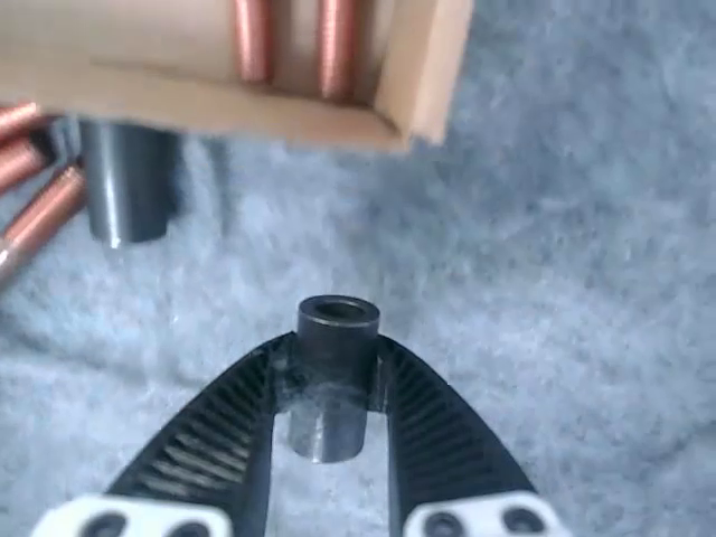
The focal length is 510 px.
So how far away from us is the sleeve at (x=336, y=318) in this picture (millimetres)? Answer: 115 millimetres
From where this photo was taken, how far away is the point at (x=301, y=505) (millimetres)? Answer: 180 millimetres
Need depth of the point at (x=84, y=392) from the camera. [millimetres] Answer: 168 millimetres
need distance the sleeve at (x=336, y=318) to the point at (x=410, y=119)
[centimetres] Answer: 4.7 centimetres
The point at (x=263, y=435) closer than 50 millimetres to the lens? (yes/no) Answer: no
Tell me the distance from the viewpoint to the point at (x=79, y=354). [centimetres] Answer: 16.3 centimetres
